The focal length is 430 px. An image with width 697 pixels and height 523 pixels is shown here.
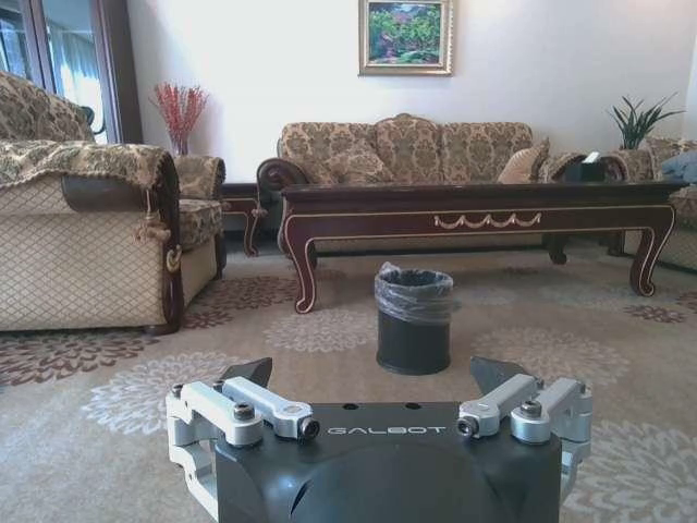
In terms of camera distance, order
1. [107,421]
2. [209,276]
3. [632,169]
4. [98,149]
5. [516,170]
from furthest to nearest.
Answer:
[516,170]
[632,169]
[209,276]
[98,149]
[107,421]

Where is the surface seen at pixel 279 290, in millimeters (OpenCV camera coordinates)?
(-353, 114, 2132)

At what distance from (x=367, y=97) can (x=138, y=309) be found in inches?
109.62

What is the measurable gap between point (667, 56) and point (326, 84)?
2.999 metres

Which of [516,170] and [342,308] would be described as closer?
[342,308]

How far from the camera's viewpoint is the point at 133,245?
145.1 centimetres

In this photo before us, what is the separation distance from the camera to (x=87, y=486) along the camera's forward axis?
0.799 metres

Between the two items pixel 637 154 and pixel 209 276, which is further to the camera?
pixel 637 154

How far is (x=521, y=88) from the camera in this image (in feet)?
12.103

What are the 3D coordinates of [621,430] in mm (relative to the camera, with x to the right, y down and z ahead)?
(598, 361, 940)

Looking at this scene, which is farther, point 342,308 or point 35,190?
point 342,308

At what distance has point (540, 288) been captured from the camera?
2.083 metres

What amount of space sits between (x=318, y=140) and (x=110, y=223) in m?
2.173

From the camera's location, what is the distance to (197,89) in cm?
343.5

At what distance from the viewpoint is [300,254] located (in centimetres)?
173.1

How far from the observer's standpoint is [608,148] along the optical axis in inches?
145.99

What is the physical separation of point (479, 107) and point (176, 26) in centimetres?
256.6

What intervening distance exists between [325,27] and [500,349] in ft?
10.198

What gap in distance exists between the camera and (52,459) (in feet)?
2.886

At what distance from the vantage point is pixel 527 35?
3601 millimetres

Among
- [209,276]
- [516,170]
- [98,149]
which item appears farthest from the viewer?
[516,170]

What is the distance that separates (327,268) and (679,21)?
3.815 m

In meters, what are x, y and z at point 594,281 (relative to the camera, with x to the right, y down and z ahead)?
(1.241, 0.073, 2.175)
